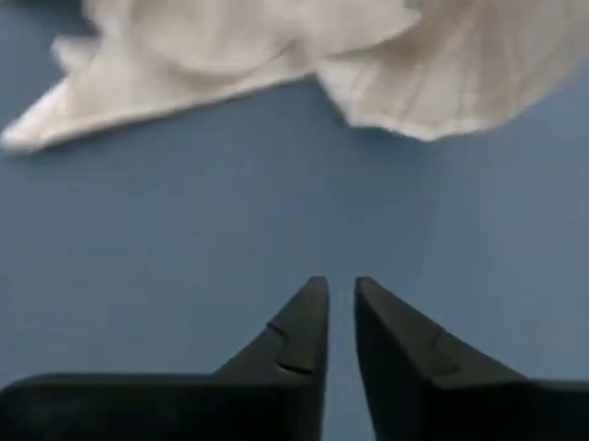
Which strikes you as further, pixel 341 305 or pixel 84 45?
pixel 84 45

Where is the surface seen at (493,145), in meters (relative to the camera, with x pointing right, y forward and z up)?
(0.130, 0.255, 0.049)

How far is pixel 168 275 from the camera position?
0.22m

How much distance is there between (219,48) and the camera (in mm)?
280

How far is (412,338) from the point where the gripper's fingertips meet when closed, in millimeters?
39

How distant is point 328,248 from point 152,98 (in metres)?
0.15

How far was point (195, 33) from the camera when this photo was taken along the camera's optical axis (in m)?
0.28

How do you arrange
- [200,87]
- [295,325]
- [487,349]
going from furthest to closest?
[200,87] → [487,349] → [295,325]

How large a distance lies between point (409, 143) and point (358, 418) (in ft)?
0.55

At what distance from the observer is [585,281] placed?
0.21 meters

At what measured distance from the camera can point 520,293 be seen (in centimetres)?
21.1

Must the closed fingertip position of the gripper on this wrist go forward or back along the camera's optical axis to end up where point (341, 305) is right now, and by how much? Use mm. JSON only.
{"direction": "forward", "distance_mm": 101}

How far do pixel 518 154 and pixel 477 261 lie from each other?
8.4 centimetres

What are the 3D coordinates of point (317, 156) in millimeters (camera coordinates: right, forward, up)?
(15, 252, 41)

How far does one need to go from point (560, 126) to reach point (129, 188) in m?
0.28

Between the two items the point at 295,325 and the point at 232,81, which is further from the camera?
the point at 232,81

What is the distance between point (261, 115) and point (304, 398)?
0.24 meters

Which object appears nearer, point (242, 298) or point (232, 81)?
point (242, 298)

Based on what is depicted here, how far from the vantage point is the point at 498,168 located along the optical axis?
0.25 metres

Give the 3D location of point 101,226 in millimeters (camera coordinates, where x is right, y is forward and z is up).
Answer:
(-111, 231, -3)

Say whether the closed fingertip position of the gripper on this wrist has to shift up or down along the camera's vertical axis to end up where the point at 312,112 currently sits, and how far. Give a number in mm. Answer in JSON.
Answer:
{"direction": "up", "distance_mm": 92}

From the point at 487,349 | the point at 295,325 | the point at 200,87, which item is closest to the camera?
the point at 295,325

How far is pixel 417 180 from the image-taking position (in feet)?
0.80

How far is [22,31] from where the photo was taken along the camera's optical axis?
300 millimetres

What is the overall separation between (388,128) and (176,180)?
13.9cm

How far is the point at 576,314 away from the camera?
0.675ft

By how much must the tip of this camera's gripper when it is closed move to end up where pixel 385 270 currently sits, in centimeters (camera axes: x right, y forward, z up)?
(3.7, 11.0, -0.8)
